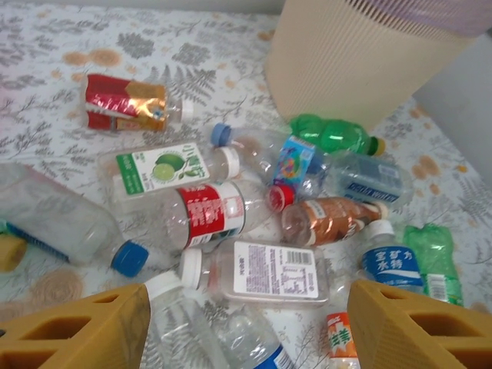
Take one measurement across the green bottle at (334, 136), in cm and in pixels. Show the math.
Real span ≈ 14.3 cm
Endpoints: (290, 128), (377, 145)
Span in pixels = √((377 − 290)² + (145 − 128)²) = 89 px
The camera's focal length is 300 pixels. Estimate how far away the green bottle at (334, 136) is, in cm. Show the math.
Depth = focal length × real span ÷ span in pixels = 300 × 14.3 ÷ 89 = 48.2 cm
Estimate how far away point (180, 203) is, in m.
0.288
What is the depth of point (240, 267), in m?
0.303
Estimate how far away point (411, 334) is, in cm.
6.1
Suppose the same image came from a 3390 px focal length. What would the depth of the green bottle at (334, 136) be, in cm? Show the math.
Depth = focal length × real span ÷ span in pixels = 3390 × 14.3 ÷ 89 = 544.7 cm
